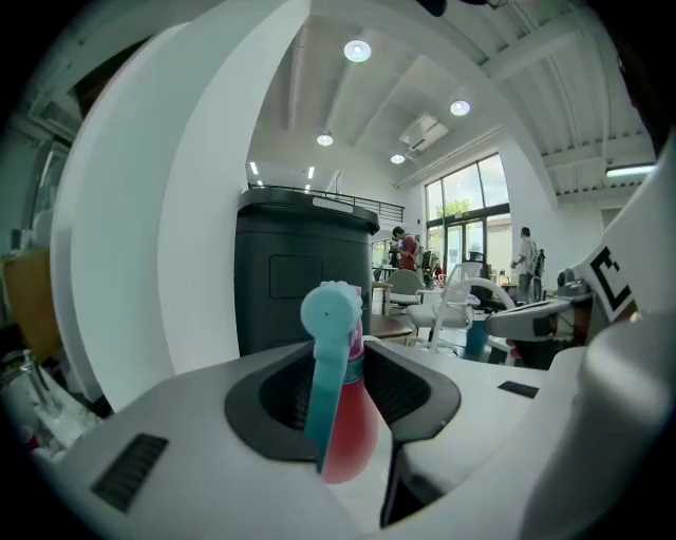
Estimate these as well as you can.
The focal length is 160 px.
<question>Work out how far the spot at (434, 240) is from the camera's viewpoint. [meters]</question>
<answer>About 5.4 meters</answer>
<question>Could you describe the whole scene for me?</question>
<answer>This is a bright, high-ceilinged indoor space with white walls, seen through a wide fisheye lens. In front, a gripper's jaws are around a teal and red object, with a big dark container just behind it. Farther back there are chairs, a few people and tall windows letting in daylight.</answer>
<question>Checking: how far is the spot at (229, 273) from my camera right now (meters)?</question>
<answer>About 0.3 meters</answer>
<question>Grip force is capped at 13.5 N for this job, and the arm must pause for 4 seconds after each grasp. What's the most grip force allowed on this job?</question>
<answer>The grip force is capped at 13.5 N.</answer>
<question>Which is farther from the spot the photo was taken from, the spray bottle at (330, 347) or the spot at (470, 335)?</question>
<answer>The spot at (470, 335)</answer>
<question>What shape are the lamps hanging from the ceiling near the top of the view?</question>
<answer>Round, like discs</answer>
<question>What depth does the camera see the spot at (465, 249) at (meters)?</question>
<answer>About 4.4 meters</answer>
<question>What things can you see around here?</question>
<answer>I can see a gripper holding a teal and red object, a large dark bin, chairs, people, tall windows and ceiling lights.</answer>
